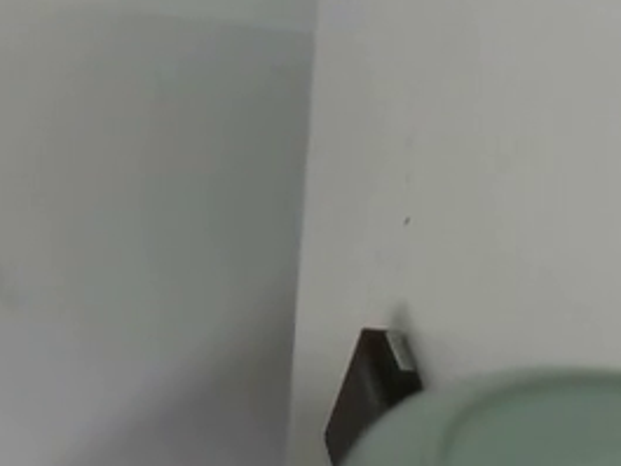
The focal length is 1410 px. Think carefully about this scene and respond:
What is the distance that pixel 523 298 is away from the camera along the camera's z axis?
0.83 m

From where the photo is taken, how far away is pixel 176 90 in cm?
127.4

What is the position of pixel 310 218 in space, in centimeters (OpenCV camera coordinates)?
(0.0, -1.2, 120.5)

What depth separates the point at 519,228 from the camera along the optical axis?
84.1cm

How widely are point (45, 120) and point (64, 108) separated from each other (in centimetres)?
2.0

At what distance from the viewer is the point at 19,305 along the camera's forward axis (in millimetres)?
1212

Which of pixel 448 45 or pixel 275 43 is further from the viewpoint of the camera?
pixel 275 43

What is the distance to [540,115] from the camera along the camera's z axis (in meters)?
0.83

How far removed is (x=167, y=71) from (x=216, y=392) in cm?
29.3

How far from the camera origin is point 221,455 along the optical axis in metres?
1.26

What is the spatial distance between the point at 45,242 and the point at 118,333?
10.4 cm

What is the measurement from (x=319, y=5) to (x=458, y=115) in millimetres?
321

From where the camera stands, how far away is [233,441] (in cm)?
126.5

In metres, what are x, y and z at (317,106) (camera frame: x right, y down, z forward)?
(0.006, -0.106, 1.199)

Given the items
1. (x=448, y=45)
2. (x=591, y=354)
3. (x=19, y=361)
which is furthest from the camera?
(x=19, y=361)

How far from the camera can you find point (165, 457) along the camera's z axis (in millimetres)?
1244

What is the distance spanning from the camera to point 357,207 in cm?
109.8

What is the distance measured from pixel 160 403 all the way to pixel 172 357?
0.04 meters

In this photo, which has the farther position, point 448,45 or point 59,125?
point 59,125

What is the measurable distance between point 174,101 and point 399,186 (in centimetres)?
32.6

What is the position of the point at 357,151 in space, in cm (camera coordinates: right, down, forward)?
(3.6, -6.3, 110.5)

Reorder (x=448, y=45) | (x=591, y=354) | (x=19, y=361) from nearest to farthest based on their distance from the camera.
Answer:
(x=591, y=354) → (x=448, y=45) → (x=19, y=361)
